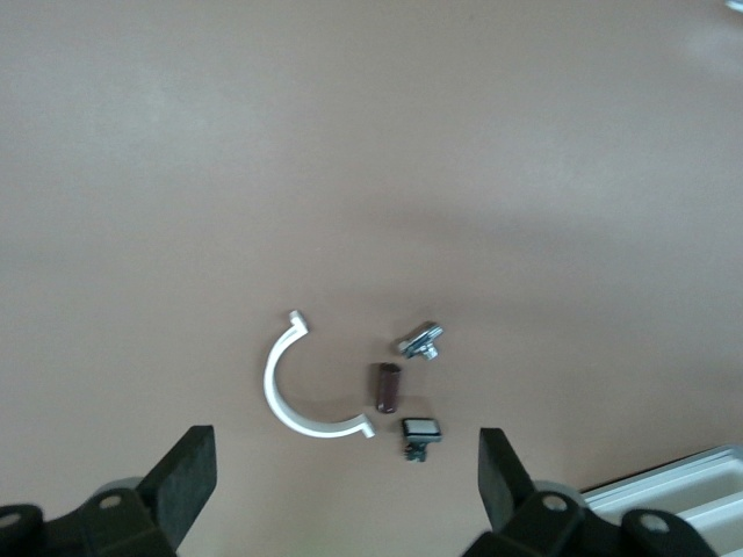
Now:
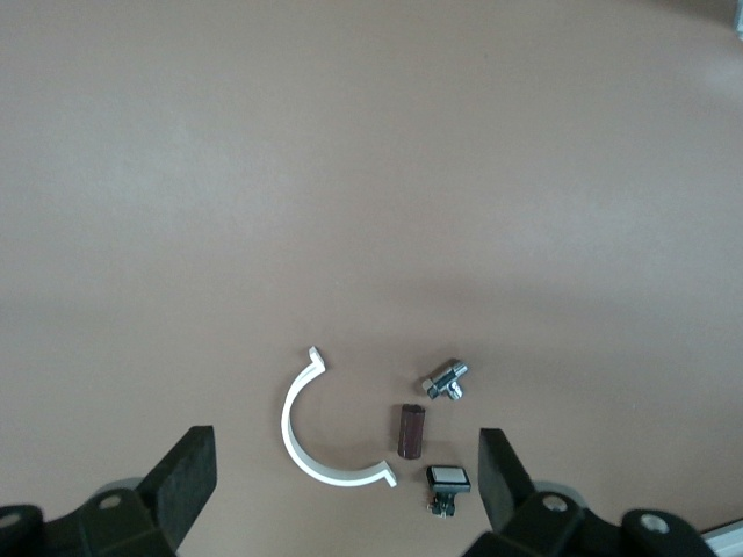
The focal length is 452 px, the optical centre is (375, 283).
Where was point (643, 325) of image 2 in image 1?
[608, 290]
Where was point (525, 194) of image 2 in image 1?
[504, 162]
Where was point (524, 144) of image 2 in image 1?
[505, 112]
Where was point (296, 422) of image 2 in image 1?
[280, 380]
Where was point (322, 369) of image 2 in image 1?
[304, 332]
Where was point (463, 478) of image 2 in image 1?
[435, 430]
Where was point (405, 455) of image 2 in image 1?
[382, 409]
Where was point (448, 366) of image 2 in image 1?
[424, 328]
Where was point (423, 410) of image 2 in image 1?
[399, 369]
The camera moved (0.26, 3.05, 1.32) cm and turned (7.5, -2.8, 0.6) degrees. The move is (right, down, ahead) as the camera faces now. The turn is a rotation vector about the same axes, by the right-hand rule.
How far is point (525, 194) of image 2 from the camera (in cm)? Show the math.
In image 1: (504, 162)
Lens distortion: small
Without the rotation = (504, 162) rotated by (-7.5, 2.8, -0.6) degrees = (524, 221)
Shift in y = 221 - 194 = 27 px
Pixels from centre = 221 - 283 = -62 px
Depth = (focal length × move down - pixels from centre × move ahead) / shift = (452 × 3.05 - (-62) × 1.32) / 27 = (1378.6 - (-81.84)) / 27 = 1460.44 / 27 = 54.1 cm
